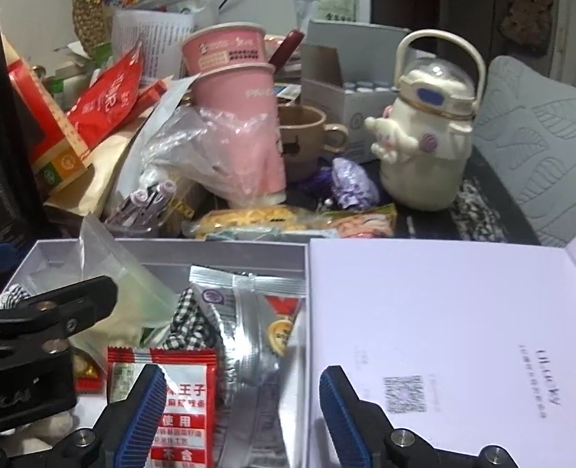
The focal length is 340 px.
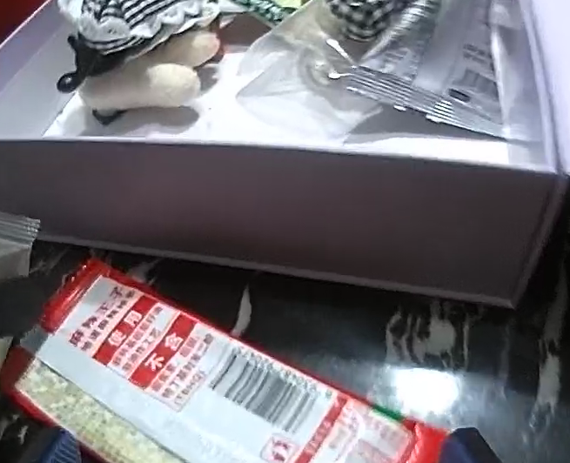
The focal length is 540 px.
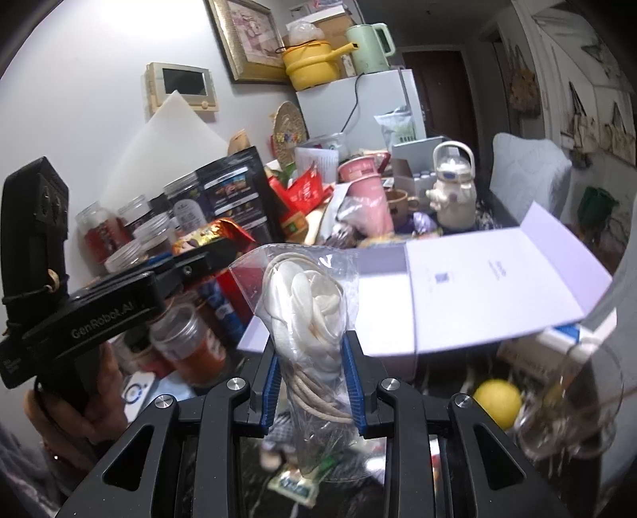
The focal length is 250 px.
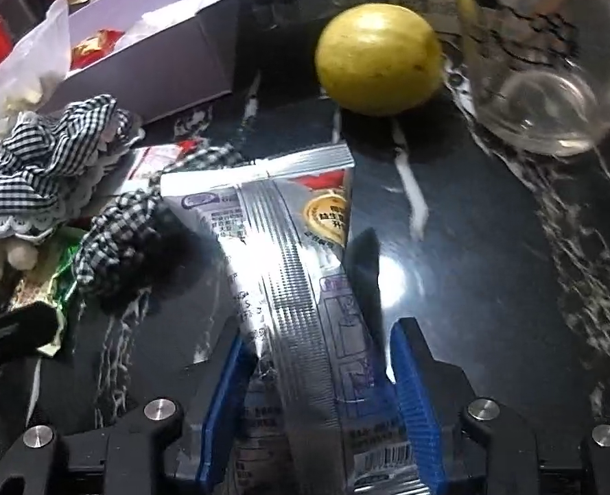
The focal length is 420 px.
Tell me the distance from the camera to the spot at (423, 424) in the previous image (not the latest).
The camera is separated from the spot at (423, 424) in the previous image (not the latest) by 5.6 cm.
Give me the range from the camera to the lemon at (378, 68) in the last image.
The camera depth at the lemon at (378, 68) in the last image is 16.3 cm.
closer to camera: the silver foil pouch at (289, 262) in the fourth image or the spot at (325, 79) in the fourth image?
Of the silver foil pouch at (289, 262) in the fourth image and the spot at (325, 79) in the fourth image, the lower depth value goes to the silver foil pouch at (289, 262) in the fourth image.
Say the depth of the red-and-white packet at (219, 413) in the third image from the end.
The red-and-white packet at (219, 413) in the third image from the end has a depth from the camera of 14.2 cm.
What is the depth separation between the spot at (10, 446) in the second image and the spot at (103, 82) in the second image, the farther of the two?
The spot at (103, 82) in the second image is more remote from the camera than the spot at (10, 446) in the second image by 7.4 cm.
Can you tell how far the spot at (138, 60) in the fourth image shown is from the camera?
The distance from the camera to the spot at (138, 60) in the fourth image shown comes out to 22.8 cm.
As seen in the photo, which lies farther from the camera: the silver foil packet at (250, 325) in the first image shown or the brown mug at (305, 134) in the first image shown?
Comparing the brown mug at (305, 134) in the first image shown and the silver foil packet at (250, 325) in the first image shown, the more distant object is the brown mug.
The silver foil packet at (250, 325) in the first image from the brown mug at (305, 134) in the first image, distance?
The distance separating the silver foil packet at (250, 325) in the first image and the brown mug at (305, 134) in the first image is roughly 25.1 cm.
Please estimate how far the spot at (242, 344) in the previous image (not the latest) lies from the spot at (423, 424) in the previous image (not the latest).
Going straight from the spot at (242, 344) in the previous image (not the latest) to the spot at (423, 424) in the previous image (not the latest) covers 28.7 cm.
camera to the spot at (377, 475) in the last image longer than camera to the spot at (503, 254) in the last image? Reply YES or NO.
NO
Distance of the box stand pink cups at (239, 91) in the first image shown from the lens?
The distance from the camera to the box stand pink cups at (239, 91) in the first image shown is 27.6 cm.
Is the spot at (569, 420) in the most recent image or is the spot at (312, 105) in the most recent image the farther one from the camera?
Seen from the camera, of the spot at (569, 420) in the most recent image and the spot at (312, 105) in the most recent image the further one is the spot at (312, 105) in the most recent image.
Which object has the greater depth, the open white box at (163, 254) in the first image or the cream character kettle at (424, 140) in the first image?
When the open white box at (163, 254) in the first image and the cream character kettle at (424, 140) in the first image are compared by camera distance, the farther is the cream character kettle.
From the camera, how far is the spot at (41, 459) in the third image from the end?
The depth of the spot at (41, 459) in the third image from the end is 9.3 cm.
